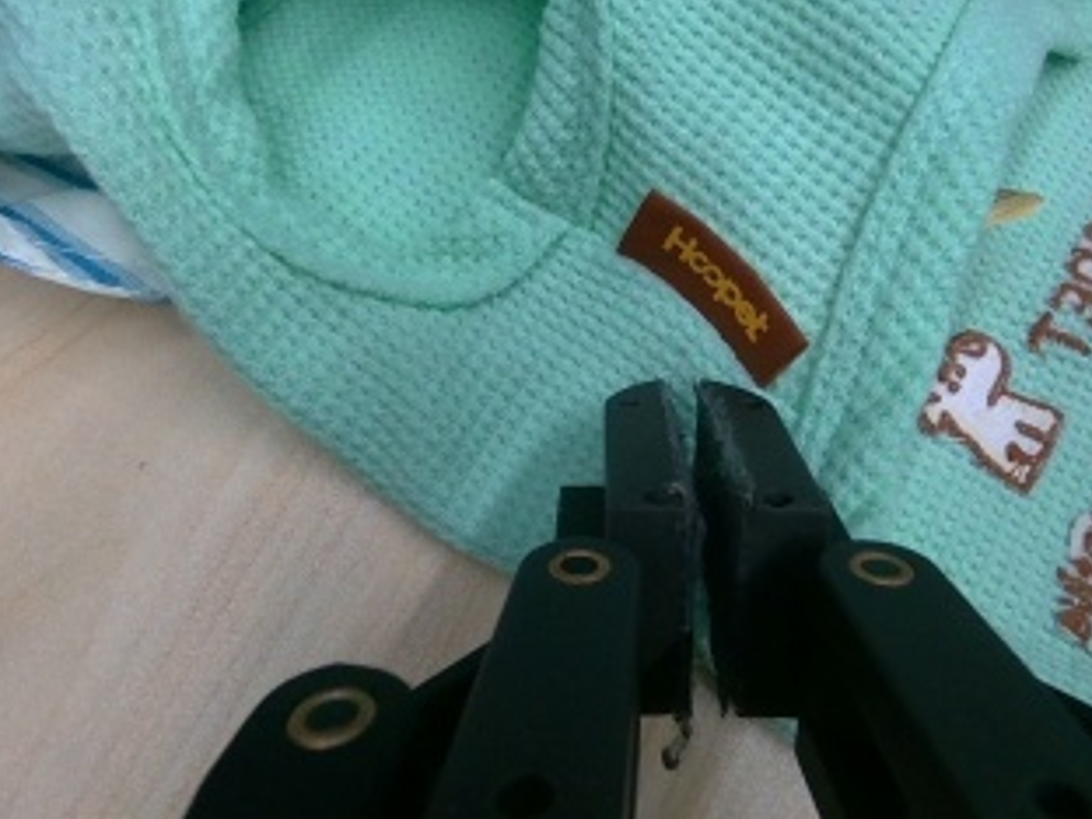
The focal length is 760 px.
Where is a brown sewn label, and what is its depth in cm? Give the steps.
Pixel: (670, 243)
Edge pixels: (638, 215), (791, 360)
Apparent size = √((791 − 638)² + (360 − 215)²) = 211 px
Real size ≈ 2.7 cm
Distance = focal length × real size / apparent size = 760 × 2.7 / 211 = 9.7 cm
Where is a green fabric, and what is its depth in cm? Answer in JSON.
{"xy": [383, 148], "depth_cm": 10.3}
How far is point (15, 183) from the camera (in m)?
0.10
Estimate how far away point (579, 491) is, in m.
0.09
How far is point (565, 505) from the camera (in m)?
0.08
